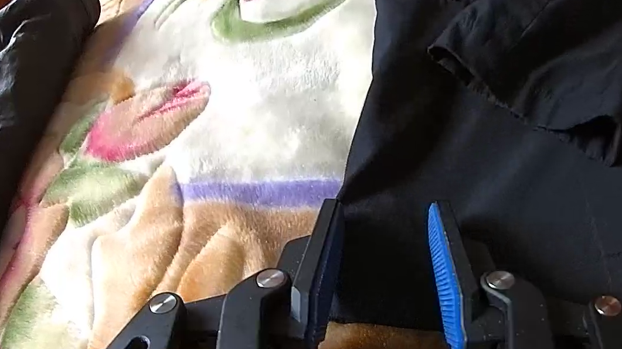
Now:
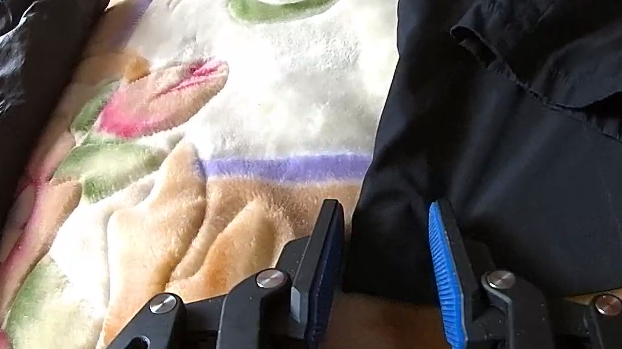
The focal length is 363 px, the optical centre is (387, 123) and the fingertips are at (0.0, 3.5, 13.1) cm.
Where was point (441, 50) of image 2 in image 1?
[421, 68]
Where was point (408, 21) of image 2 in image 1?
[385, 40]
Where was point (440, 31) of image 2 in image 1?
[419, 48]
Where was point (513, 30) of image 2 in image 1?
[493, 46]
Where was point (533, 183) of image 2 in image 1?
[511, 205]
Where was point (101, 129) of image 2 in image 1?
[87, 152]
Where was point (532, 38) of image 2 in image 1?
[514, 53]
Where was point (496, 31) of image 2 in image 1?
[475, 48]
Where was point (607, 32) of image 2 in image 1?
[595, 44]
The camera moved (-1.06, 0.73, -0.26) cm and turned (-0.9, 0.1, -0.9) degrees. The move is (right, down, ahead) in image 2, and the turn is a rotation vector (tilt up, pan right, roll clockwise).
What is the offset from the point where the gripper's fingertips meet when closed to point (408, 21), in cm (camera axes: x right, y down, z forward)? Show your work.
Same point in image 1: (385, 40)
Lens distortion: small
Corrected for the turn = (385, 40) rotated by (0.9, -0.1, 0.9) degrees = (386, 34)
Disparity in x = 386 - 408 = -22 px
Pixels from centre = 386 - 387 = -1 px
Depth = (focal length × move right - pixels from centre × move ahead) / disparity = (363 × (-1.06) - (-1) × (-0.26)) / (-22) = (-384.78 - 0.26) / (-22) = -385.04 / (-22) = 17.5 cm
Right of the camera = (x - centre x) × depth / focal length = (408 - 387) × 17.5 / 363 = 1.0 cm
Down from the camera = (y - centre y) × depth / focal length = (21 - 123) × 17.5 / 363 = -4.9 cm
From the fingertips = (right, down, depth) - fingertips = (1.0, -4.9, 17.5) - (0.0, 3.5, 13.1) = (1.0, -8.4, 4.4) cm
Between the fingers? no
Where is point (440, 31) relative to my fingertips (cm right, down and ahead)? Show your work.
Same point in image 1: (419, 48)
Lens distortion: small
Corrected for the turn = (419, 48) rotated by (0.9, -0.1, 0.9) degrees = (420, 43)
Disparity in x = 420 - 440 = -20 px
Pixels from centre = 420 - 387 = 33 px
Depth = (focal length × move right - pixels from centre × move ahead) / disparity = (363 × (-1.06) - 33 × (-0.26)) / (-20) = (-384.78 - (-8.58)) / (-20) = -376.2 / (-20) = 18.8 cm
Right of the camera = (x - centre x) × depth / focal length = (440 - 387) × 18.8 / 363 = 2.7 cm
Down from the camera = (y - centre y) × depth / focal length = (31 - 123) × 18.8 / 363 = -4.8 cm
From the fingertips = (right, down, depth) - fingertips = (2.7, -4.8, 18.8) - (0.0, 3.5, 13.1) = (2.7, -8.3, 5.7) cm
Between the fingers? no
